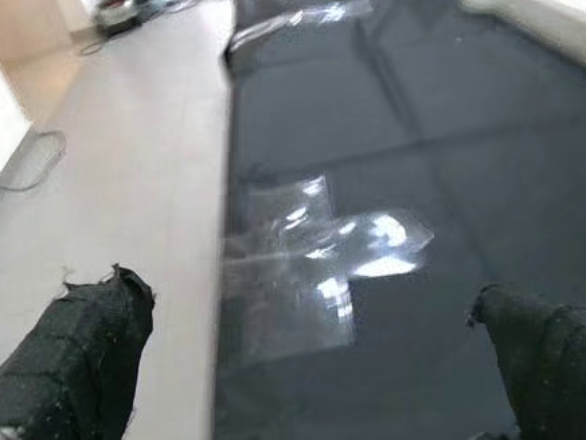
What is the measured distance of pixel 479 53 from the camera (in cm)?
52.5

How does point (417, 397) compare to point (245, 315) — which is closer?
point (417, 397)

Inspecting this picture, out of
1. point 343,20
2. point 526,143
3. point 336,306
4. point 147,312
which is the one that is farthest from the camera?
point 343,20

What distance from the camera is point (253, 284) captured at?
0.324 meters

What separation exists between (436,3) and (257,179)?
1.250ft

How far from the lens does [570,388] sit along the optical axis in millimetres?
76

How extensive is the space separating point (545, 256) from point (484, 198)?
0.203 ft

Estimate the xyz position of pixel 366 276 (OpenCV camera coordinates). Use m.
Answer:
(0.042, 0.032, 0.313)

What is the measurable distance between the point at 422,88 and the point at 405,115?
0.168 ft

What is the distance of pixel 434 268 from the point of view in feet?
1.014

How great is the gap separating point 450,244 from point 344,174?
0.106 metres

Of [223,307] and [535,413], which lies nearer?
[535,413]

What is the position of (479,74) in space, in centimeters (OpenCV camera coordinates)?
(16.6, -12.9, 48.9)

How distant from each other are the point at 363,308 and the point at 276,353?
0.052 m

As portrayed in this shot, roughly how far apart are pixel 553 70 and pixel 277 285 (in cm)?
32.6

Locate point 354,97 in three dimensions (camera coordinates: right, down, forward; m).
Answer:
(0.055, -0.110, 0.493)

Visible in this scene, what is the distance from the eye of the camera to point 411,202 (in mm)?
361

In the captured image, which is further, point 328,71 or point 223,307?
point 328,71

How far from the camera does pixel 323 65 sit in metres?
0.562

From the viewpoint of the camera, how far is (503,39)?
54.0 centimetres

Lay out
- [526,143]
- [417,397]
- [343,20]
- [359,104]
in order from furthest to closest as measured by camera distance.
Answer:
[343,20] → [359,104] → [526,143] → [417,397]

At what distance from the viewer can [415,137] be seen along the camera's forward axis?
42.5 cm

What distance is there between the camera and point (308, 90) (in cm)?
52.1
